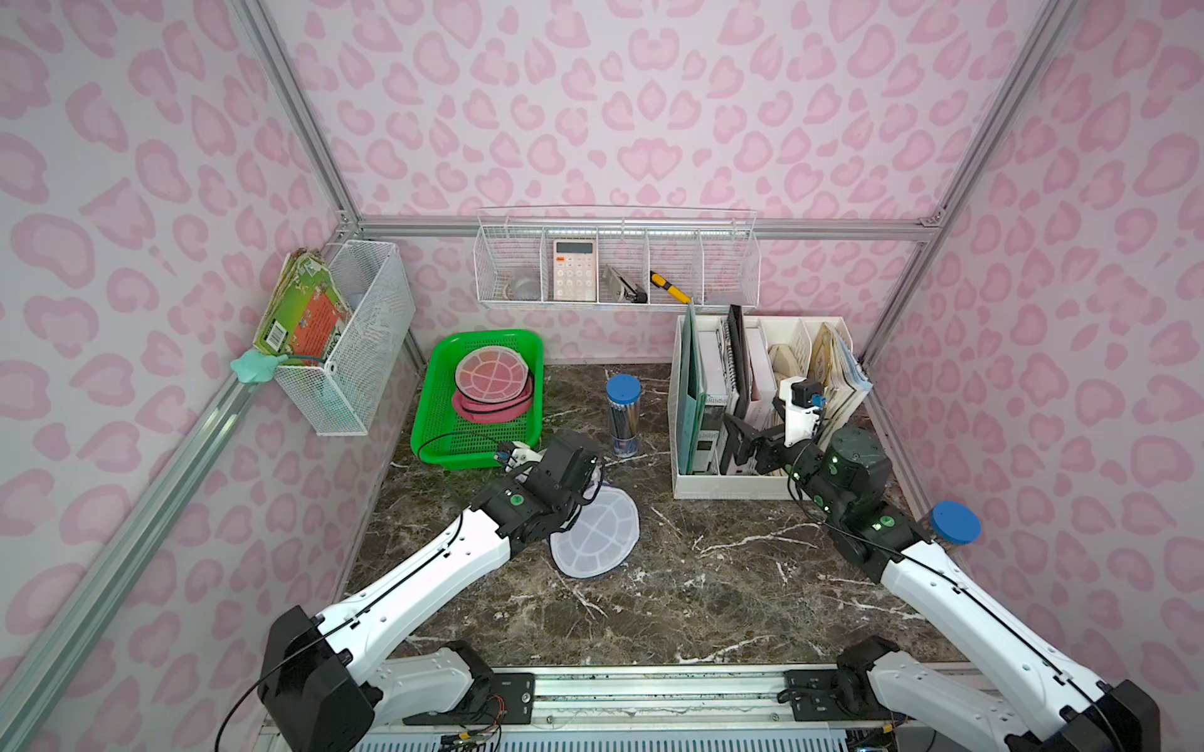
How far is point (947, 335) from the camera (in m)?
0.988
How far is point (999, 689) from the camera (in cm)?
44.8
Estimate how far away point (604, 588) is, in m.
0.866
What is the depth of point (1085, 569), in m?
0.710
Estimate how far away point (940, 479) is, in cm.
101.2
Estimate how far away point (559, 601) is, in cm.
84.8
